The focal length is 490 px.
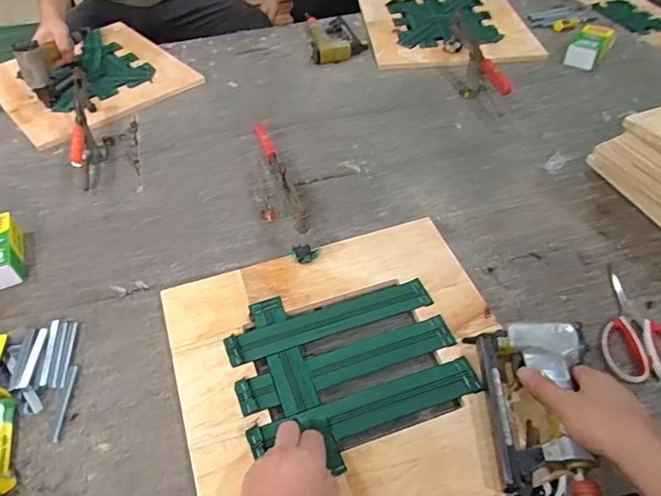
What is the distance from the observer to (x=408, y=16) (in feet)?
4.313

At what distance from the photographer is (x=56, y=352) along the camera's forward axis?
2.161ft

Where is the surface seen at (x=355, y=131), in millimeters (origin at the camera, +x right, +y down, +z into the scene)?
(50, -237, 982)

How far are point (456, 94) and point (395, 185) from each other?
342mm

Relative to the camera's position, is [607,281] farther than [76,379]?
Yes

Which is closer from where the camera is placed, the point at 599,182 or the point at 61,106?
the point at 599,182

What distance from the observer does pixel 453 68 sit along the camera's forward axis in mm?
1146

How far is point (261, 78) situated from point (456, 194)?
1.972 feet

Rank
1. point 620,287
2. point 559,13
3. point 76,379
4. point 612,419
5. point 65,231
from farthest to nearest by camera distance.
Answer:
point 559,13 > point 65,231 > point 620,287 > point 76,379 > point 612,419

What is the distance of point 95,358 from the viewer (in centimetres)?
66.0

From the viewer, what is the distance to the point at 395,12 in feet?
4.370

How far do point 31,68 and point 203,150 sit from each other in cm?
41.9

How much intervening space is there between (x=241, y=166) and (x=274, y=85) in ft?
1.165

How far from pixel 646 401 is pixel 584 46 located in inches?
33.00

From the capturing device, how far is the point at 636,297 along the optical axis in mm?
724

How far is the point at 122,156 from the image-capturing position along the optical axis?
0.955 metres

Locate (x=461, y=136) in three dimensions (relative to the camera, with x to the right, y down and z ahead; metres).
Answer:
(0.266, -0.226, 0.994)

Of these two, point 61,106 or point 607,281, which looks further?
point 61,106

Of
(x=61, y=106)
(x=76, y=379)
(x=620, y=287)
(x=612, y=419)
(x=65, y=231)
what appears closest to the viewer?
(x=612, y=419)

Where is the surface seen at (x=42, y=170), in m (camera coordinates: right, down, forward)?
(-0.569, -0.153, 0.928)

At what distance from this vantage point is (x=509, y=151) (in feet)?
3.110

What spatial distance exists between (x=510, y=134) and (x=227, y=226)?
588 millimetres

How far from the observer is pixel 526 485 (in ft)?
1.721
